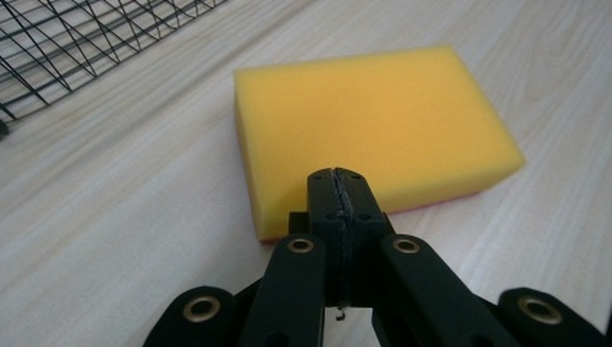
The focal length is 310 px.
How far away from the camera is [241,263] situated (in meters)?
0.13

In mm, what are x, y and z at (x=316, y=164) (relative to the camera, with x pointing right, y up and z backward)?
(4, 3, -104)

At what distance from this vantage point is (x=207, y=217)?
13.4 cm

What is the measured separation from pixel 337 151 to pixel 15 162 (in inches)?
5.51

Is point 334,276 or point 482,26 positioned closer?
point 334,276

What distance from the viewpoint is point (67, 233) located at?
4.94 inches

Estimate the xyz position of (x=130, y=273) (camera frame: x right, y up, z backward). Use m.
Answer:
(-0.069, -0.039, -0.121)

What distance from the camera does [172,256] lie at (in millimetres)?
126

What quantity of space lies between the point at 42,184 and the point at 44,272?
38 mm

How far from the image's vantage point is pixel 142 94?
0.518 ft

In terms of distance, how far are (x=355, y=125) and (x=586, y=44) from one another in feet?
0.65

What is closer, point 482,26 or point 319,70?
point 319,70

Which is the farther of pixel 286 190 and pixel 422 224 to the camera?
pixel 422 224

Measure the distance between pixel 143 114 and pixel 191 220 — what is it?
0.200 feet

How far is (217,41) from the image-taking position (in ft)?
0.59

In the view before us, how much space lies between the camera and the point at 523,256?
14.1cm

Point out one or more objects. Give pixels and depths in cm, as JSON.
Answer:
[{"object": "basket", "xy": [80, 44], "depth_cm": 16.7}, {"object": "counter", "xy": [130, 217], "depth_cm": 13.1}, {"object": "sponge", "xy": [368, 123], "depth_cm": 13.3}]

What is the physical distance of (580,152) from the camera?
0.17 meters
